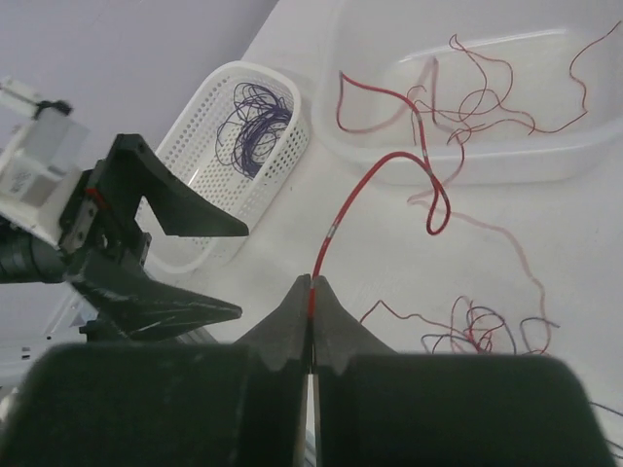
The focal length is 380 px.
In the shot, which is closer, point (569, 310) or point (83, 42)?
point (569, 310)

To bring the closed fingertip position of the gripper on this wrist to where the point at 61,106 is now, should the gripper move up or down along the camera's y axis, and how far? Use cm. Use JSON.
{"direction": "up", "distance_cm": 9.1}

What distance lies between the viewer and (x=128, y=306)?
0.243 m

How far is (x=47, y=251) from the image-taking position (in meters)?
0.255

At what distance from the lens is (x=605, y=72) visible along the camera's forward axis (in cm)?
44.7

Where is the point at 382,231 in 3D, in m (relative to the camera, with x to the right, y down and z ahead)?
(0.097, -0.011, 0.535)

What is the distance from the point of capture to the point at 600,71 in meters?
0.455

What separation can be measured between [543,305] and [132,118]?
749 millimetres

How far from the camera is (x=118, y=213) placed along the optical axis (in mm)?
268

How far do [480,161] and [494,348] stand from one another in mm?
216

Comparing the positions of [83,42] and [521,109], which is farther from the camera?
[83,42]

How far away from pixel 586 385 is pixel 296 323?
0.435m

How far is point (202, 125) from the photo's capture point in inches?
27.62

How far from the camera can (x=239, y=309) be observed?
281mm

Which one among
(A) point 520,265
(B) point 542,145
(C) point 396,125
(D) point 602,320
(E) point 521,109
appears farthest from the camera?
(C) point 396,125

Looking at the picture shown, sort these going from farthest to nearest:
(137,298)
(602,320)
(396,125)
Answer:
1. (396,125)
2. (602,320)
3. (137,298)

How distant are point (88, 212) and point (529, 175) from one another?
43.9 cm

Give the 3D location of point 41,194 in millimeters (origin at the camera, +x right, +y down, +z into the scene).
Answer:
(-152, -25, 211)

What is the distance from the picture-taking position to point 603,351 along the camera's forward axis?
39.1cm

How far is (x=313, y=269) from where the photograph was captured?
0.567 m

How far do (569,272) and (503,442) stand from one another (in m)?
0.482

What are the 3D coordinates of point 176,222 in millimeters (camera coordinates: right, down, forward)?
(-117, -14, 327)

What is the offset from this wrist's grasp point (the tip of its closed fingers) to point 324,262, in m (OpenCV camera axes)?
(0.019, 0.017, 0.413)

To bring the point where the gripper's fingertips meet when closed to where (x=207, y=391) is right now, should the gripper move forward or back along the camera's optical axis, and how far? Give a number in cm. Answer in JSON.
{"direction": "back", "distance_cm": 11.8}

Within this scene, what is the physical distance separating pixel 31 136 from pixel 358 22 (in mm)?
458

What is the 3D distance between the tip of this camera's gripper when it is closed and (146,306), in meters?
0.148

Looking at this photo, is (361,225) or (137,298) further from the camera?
(361,225)
